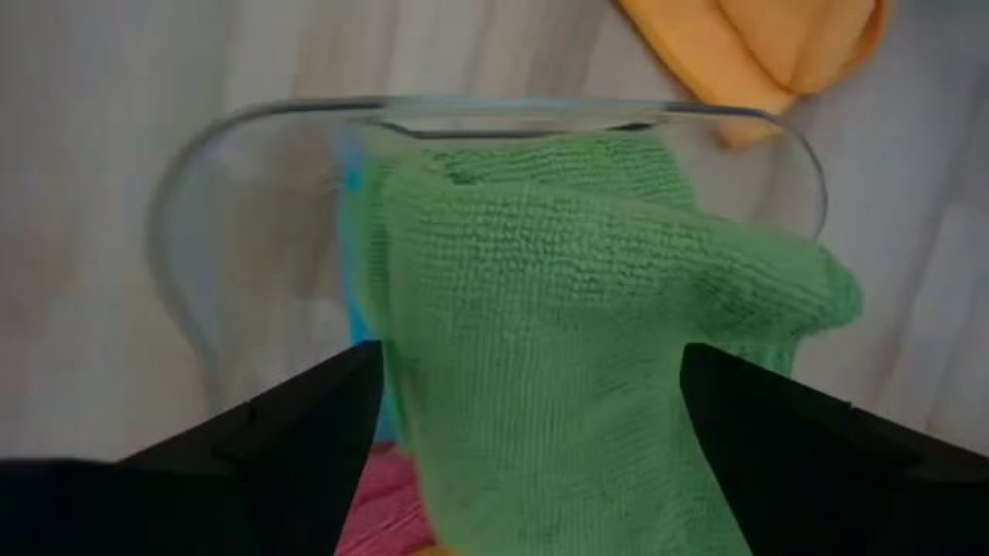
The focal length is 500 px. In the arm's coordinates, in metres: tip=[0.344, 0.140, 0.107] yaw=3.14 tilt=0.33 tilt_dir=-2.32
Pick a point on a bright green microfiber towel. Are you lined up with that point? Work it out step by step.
Bright green microfiber towel: at (550, 269)
Going straight down, the gripper lands at: (544, 369)
Gap right in the image ≈ -0.003 m
Gap up in the image ≈ 0.023 m
Image right, in the arm's axes = (cos(yaw), sin(yaw)) = (cos(3.14), sin(3.14)) = (-1.000, 0.002)
Image up, in the arm's axes = (-sin(yaw), cos(yaw)) = (-0.002, -1.000)
Move = gap right × image right + gap up × image up = -0.003 × (-1.000, 0.002) + 0.023 × (-0.002, -1.000) = (0.003, -0.023) m
Target = tip + move = (0.344, 0.140) + (0.003, -0.023) = (0.347, 0.117) m
Length of the move = √(0.003² + (-0.023)²) = 0.023 m
Lined up (within 0.02 m)? 0.023 ≥ 0.02, so no
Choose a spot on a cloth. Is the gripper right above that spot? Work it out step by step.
Cloth: at (753, 53)
Going straight down, the gripper lands at: (544, 369)
Gap right in the image ≈ 0.129 m
Gap up in the image ≈ 0.107 m
Image right, in the arm's axes = (cos(yaw), sin(yaw)) = (cos(3.14), sin(3.14)) = (-1.000, 0.002)
Image up, in the arm's axes = (-sin(yaw), cos(yaw)) = (-0.002, -1.000)
Move = gap right × image right + gap up × image up = 0.129 × (-1.000, 0.002) + 0.107 × (-0.002, -1.000) = (-0.129, -0.107) m
Target = tip + move = (0.344, 0.140) + (-0.129, -0.107) = (0.215, 0.033) m
Length of the move = √((-0.129)² + (-0.107)²) = 0.168 m
Lined up (within 0.02 m)? 0.168 ≥ 0.02, so no
